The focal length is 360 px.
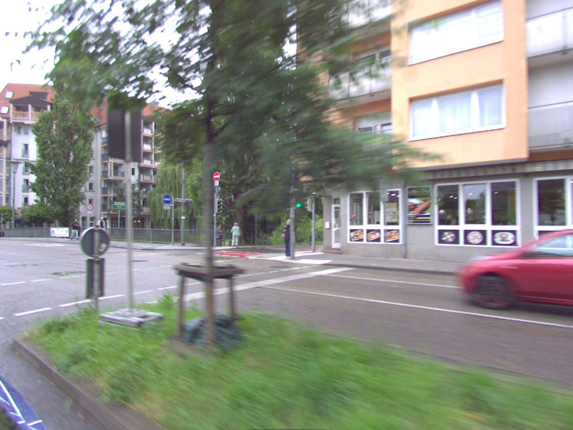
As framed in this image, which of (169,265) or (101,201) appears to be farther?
(101,201)

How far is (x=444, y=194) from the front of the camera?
3.10 meters

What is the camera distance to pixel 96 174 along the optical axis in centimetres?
6230

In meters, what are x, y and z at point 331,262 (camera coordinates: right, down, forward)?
(1.96, 1.97, 15.35)

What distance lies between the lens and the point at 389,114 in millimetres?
2871

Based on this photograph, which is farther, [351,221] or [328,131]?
[351,221]

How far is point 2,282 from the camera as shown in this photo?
9.63m

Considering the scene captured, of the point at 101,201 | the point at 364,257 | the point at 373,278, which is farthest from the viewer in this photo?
the point at 101,201

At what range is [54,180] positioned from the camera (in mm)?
45736

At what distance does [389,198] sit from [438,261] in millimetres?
10732

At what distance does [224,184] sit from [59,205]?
32.2 meters

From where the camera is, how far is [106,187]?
61.5m

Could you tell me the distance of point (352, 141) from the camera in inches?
103

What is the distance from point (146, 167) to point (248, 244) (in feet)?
138

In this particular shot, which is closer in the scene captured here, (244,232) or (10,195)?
(244,232)

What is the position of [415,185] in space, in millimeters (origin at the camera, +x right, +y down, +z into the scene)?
(1102, -247, 3041)

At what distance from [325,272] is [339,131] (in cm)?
998

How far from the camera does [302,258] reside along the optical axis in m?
17.0

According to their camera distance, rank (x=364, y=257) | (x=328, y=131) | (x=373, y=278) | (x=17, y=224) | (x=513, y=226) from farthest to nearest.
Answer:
1. (x=17, y=224)
2. (x=364, y=257)
3. (x=513, y=226)
4. (x=373, y=278)
5. (x=328, y=131)

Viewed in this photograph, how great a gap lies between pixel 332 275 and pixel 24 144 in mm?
64532

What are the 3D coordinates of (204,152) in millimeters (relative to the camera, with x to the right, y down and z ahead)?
(-798, -597, 3510)

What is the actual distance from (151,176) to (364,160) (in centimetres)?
6869

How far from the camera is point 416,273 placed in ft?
40.1
